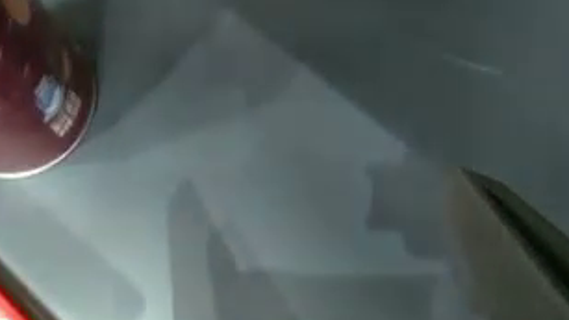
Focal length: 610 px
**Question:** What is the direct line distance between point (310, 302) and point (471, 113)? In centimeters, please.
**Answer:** approximately 9.9 centimeters

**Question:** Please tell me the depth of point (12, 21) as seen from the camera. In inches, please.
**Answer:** approximately 7.0 inches

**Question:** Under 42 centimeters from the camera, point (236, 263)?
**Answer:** yes

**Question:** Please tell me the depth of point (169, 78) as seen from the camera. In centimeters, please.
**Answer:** approximately 26.0 centimeters

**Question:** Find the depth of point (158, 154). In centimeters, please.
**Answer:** approximately 24.9 centimeters

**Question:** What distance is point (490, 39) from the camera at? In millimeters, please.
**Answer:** approximately 270 millimeters

